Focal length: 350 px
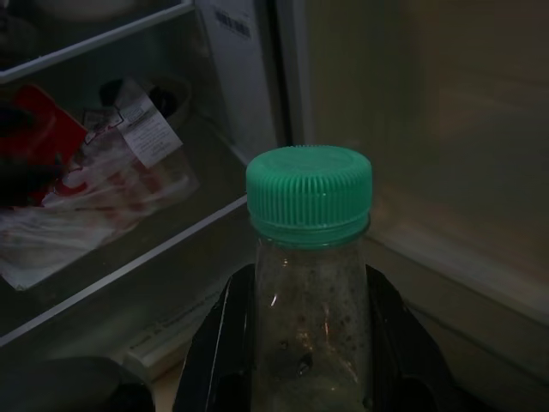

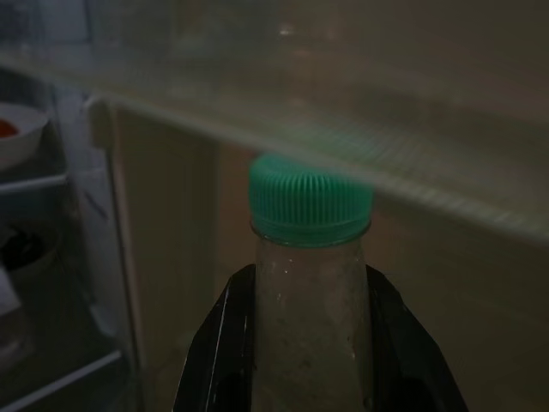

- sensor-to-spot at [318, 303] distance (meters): 0.07
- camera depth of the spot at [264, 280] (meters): 0.08
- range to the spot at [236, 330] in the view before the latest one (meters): 0.08
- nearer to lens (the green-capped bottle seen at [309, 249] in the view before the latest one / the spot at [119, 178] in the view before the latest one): green-capped bottle seen at [309, 249] in the view before the latest one
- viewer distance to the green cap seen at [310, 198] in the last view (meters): 0.07
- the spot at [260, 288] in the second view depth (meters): 0.08
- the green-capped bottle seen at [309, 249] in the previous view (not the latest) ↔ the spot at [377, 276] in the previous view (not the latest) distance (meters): 0.03
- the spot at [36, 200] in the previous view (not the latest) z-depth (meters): 0.45
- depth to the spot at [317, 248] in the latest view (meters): 0.07
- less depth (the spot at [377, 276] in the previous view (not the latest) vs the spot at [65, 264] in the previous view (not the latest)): spot at [377, 276] in the previous view (not the latest)
